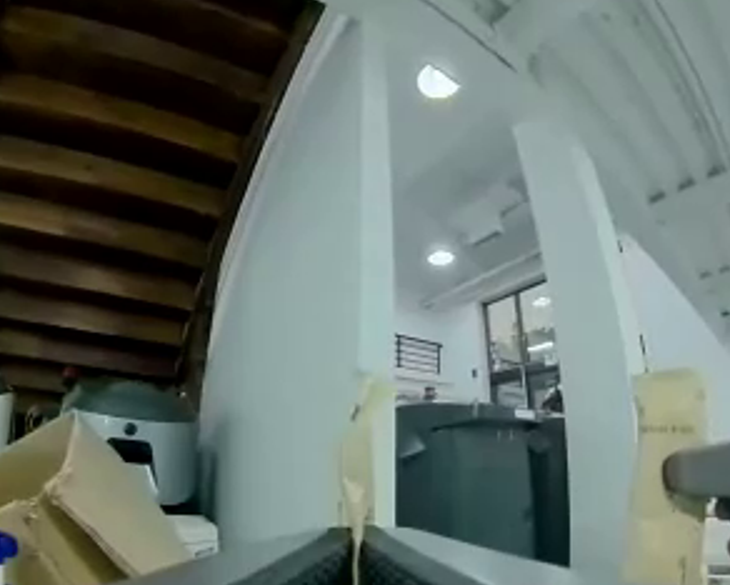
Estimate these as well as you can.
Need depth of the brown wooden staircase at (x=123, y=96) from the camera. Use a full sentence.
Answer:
From the viewpoint of this photo, the brown wooden staircase at (x=123, y=96) is 134.6 cm away.
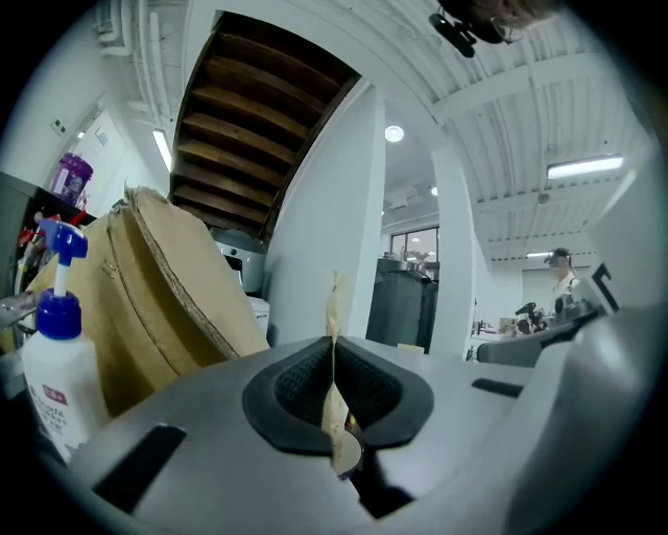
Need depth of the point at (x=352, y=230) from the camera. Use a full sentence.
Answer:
From the viewpoint of this photo, the point at (x=352, y=230) is 63.1 cm away.
